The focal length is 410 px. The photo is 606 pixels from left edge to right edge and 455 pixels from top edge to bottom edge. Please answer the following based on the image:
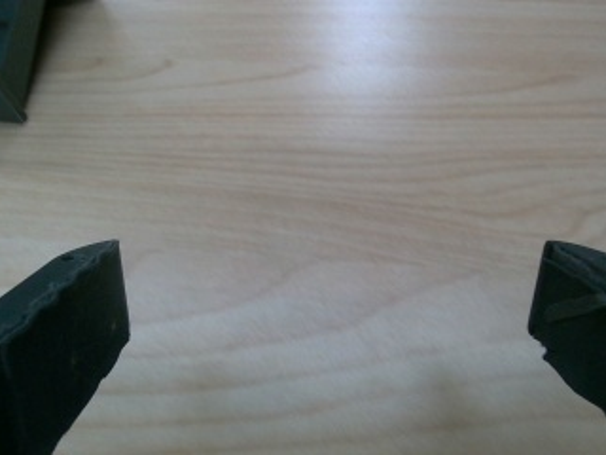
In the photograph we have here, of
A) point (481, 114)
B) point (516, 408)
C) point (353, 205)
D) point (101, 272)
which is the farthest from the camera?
point (481, 114)

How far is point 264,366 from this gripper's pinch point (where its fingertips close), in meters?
0.040

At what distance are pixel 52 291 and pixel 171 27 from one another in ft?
0.580

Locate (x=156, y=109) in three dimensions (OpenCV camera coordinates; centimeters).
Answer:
(-6.3, -5.1, 17.4)

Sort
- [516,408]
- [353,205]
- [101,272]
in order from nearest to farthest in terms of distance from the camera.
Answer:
[101,272] < [516,408] < [353,205]

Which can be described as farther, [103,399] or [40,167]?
[40,167]

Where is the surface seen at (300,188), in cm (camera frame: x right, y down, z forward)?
(-0.1, -1.4, 15.3)

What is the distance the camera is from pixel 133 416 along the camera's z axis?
11.6 cm

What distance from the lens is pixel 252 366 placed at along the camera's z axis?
122 millimetres

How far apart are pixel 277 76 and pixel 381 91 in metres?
0.046

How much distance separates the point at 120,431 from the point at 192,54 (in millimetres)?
159

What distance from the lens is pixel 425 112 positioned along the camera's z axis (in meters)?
0.171

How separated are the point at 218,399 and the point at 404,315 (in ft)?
0.200

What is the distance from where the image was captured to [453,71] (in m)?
0.182

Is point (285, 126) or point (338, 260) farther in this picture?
point (285, 126)

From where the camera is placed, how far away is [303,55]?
0.189m

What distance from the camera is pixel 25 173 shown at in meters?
0.158

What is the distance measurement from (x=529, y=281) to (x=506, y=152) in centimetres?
5.3

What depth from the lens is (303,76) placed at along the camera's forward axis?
182 millimetres

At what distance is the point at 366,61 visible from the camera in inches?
7.34

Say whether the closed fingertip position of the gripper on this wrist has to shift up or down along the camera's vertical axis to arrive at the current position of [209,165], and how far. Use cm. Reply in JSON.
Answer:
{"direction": "up", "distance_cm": 3.0}

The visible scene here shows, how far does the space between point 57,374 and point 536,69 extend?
207 millimetres

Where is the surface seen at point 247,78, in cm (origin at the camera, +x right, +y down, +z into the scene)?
(-2.5, -6.6, 18.2)

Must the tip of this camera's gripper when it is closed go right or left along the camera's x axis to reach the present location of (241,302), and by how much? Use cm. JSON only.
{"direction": "left", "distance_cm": 2.6}

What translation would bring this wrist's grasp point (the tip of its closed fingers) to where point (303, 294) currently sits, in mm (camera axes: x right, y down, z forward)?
(-6, 15, 20)

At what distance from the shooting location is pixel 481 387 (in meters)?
0.119

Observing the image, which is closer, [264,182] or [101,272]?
[101,272]
